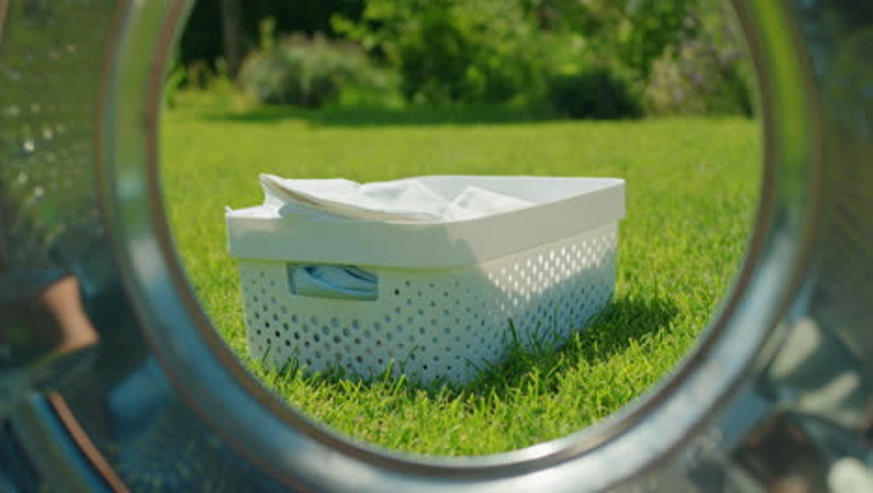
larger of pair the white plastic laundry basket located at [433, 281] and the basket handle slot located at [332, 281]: The white plastic laundry basket.
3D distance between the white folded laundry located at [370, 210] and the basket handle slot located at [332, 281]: 0.1 m.
